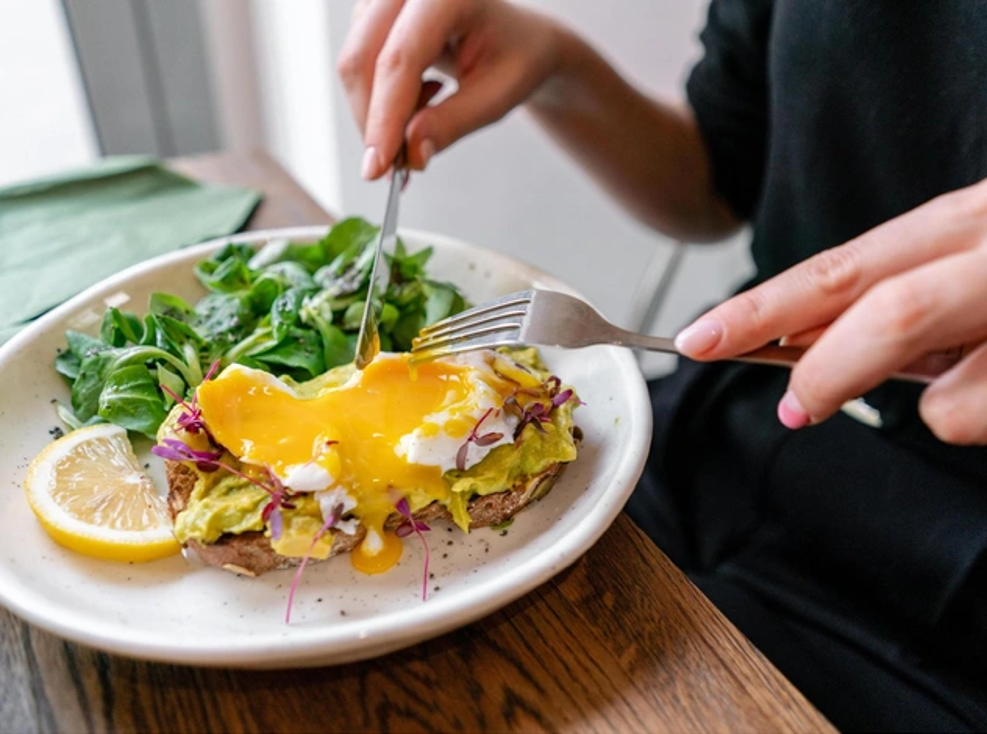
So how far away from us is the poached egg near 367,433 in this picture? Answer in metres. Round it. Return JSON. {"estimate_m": 0.41}
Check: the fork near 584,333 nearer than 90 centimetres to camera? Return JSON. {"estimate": true}
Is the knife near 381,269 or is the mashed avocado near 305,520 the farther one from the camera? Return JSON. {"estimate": "knife"}
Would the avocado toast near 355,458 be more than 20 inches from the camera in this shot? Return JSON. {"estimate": false}
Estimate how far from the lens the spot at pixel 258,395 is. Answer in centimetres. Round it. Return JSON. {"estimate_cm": 41}
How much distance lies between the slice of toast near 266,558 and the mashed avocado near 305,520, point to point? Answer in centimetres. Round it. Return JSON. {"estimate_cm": 2}
